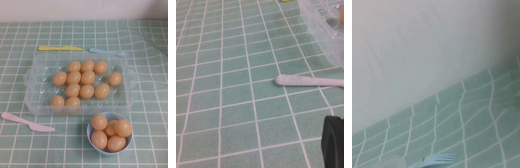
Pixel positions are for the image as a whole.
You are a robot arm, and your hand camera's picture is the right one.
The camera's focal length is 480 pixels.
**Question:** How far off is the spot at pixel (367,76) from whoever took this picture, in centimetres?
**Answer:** roughly 77.9 centimetres

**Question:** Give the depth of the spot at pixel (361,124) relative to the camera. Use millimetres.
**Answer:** roughly 817 millimetres

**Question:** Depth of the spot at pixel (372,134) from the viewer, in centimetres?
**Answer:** roughly 78.5 centimetres

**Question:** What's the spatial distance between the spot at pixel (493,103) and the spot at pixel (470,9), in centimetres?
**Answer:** roughly 16.1 centimetres

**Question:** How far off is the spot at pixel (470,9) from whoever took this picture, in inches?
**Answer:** roughly 28.6 inches

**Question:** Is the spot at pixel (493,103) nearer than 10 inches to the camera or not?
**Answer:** no

